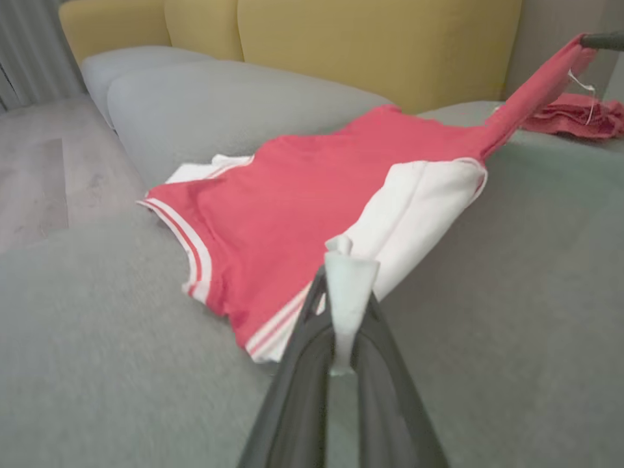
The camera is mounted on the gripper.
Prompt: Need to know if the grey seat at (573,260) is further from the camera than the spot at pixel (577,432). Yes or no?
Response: Yes

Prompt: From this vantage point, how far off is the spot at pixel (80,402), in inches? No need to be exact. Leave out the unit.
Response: 7

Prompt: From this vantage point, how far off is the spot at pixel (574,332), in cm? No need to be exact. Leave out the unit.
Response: 18

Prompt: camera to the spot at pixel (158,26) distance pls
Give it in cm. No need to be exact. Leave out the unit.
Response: 225

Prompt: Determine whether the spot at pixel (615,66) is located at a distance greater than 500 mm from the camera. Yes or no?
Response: Yes

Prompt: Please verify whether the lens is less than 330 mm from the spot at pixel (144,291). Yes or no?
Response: Yes

